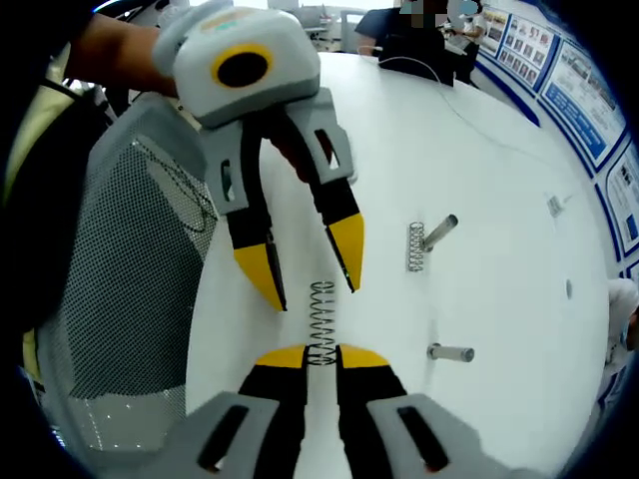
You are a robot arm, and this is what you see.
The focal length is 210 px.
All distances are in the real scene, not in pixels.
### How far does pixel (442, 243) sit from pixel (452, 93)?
around 19.5 inches

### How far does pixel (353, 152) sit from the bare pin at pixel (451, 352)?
around 10.0 inches

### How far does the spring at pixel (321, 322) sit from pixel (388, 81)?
around 20.3 inches

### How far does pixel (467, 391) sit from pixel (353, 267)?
around 7.9 inches

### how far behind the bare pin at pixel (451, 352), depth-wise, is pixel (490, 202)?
around 4.1 inches

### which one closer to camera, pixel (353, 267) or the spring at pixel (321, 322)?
pixel (353, 267)

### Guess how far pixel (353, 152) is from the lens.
around 10.2 inches

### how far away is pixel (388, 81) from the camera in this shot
around 14.4 inches

